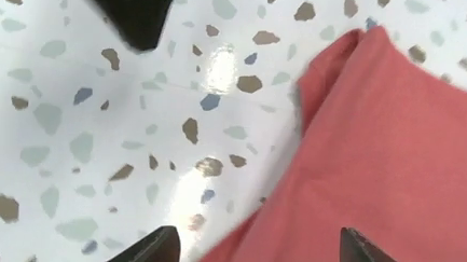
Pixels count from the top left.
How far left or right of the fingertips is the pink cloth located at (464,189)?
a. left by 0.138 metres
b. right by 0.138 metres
b
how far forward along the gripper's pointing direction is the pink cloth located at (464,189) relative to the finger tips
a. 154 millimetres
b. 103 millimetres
b
